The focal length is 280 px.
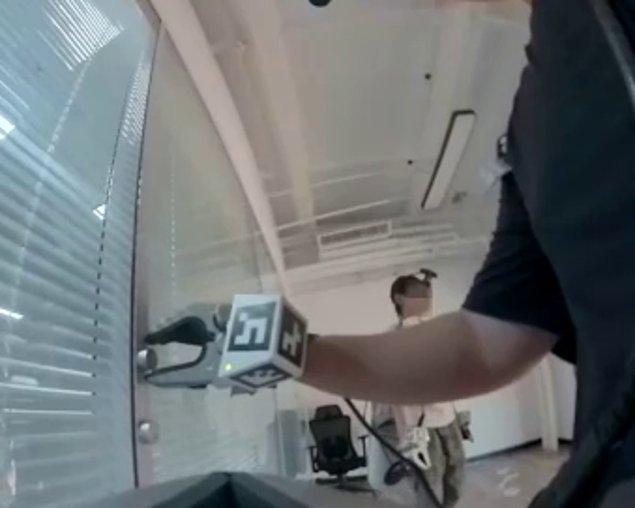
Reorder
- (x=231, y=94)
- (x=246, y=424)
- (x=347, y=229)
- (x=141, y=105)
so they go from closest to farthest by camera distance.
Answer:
1. (x=141, y=105)
2. (x=246, y=424)
3. (x=231, y=94)
4. (x=347, y=229)

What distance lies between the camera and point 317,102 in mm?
2432

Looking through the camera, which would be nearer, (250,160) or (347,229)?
(250,160)

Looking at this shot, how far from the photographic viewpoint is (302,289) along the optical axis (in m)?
3.840

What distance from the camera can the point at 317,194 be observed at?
3.368 metres

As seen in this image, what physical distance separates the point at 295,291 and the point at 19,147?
12.002ft

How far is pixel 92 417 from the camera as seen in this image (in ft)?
0.653

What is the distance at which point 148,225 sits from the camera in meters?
0.440

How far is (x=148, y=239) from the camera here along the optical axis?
43.0 centimetres

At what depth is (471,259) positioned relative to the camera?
4049mm

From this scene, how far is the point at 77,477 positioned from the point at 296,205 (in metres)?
3.322

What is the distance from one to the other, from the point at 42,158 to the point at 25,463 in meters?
0.340

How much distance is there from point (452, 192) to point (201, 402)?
3689 mm

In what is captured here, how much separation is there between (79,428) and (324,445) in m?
2.936

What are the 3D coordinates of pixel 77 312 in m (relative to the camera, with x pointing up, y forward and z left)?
(-0.051, 0.232, 0.259)

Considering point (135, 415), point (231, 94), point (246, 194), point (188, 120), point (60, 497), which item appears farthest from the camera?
point (231, 94)

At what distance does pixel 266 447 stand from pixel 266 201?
258.5 centimetres

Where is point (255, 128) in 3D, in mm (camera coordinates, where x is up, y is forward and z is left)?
(1121, 2497, 480)

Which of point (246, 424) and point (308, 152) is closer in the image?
point (246, 424)

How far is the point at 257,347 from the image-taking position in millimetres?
237

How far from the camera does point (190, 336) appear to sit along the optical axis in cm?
32.0

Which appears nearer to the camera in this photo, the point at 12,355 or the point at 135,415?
the point at 12,355

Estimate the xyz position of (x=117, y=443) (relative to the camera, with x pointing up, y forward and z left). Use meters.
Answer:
(-0.212, 0.215, 0.218)
